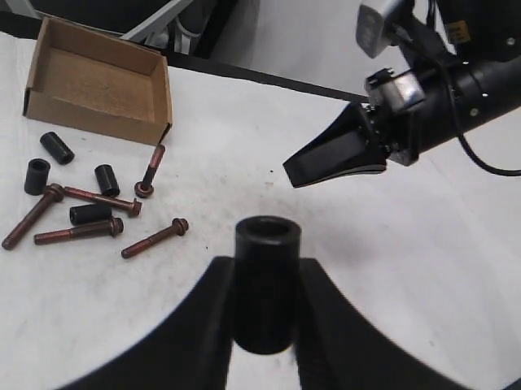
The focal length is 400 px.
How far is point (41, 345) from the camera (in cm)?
29.8
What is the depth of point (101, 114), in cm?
44.7
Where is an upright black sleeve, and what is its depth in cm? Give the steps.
Location: (267, 304)
Opposite edges: (263, 354), (268, 216)
Size in pixels = sqrt((268 - 263)**2 + (354 - 216)**2) = 138 px
Real size ~ 3.7 cm
Distance = focal length * real size / size in pixels = 400 * 3.7 / 138 = 10.7 cm
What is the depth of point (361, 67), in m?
1.043
